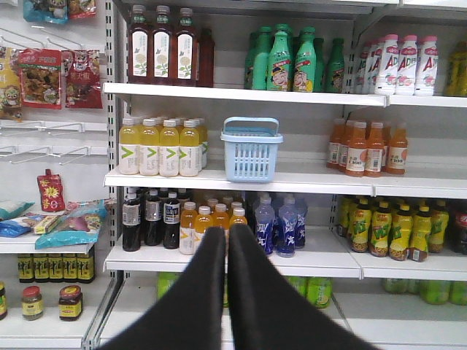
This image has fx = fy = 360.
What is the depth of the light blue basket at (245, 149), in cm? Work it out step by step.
True span ≈ 16.5 cm
Endpoints: (224, 149), (277, 149)
Span in pixels = 277 - 224 = 53 px
Depth = focal length * true span / span in pixels = 360 * 16.5 / 53 = 112.1 cm
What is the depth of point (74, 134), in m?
1.445
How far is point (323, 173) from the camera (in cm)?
131.8
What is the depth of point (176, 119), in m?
1.257
